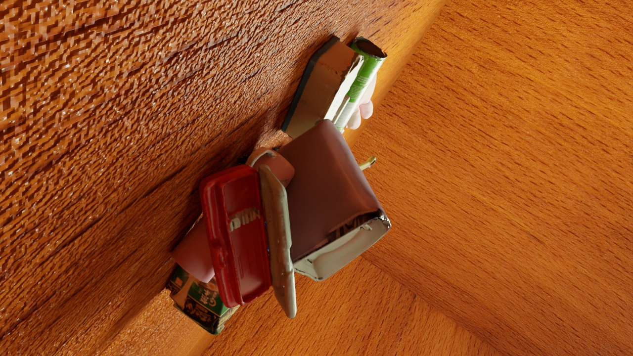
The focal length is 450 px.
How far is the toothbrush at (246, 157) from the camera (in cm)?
71.5
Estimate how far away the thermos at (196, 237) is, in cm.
62.1
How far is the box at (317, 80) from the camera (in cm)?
71.0
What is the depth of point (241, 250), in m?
0.517
